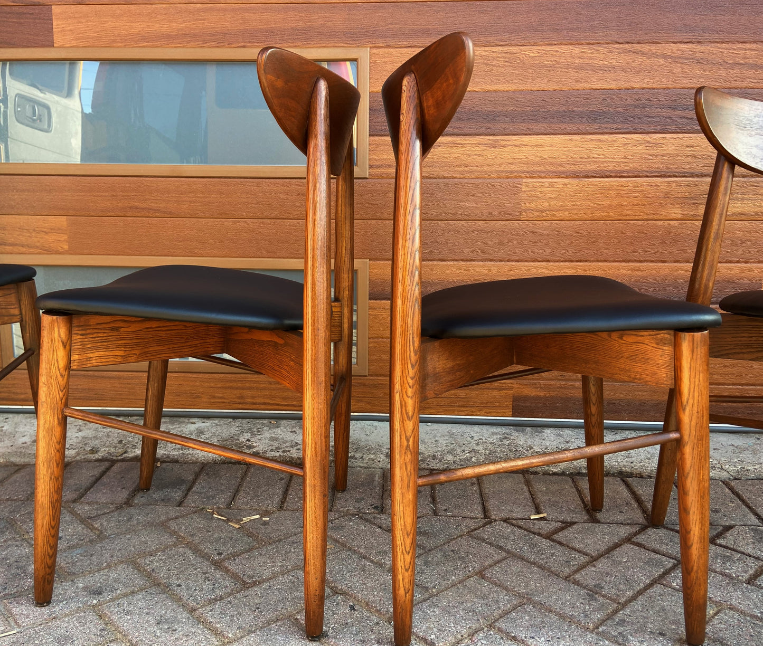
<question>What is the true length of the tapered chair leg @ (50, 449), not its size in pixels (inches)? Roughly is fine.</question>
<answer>Around 16 in</answer>
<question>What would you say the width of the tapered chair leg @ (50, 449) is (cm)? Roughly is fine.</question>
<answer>Around 4 cm</answer>
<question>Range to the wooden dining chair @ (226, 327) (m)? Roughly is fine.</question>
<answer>Around 1.40 m</answer>
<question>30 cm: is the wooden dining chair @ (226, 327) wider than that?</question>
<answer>Yes</answer>
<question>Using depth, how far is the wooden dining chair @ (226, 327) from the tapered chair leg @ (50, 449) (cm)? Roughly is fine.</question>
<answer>Around 30 cm</answer>
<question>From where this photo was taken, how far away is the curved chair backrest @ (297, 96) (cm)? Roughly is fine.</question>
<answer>Around 121 cm</answer>
